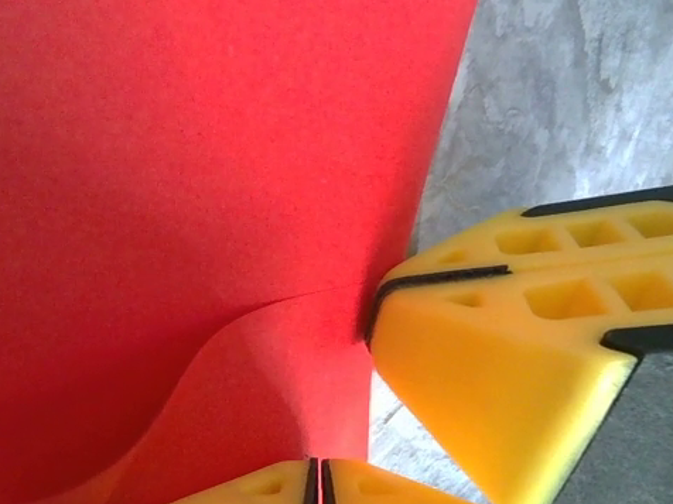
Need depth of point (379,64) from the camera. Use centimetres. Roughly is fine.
8
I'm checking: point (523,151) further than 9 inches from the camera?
No
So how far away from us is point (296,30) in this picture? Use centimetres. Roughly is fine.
6
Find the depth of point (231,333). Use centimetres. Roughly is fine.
7
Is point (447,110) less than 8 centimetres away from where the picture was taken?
No
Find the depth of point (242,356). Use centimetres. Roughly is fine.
8
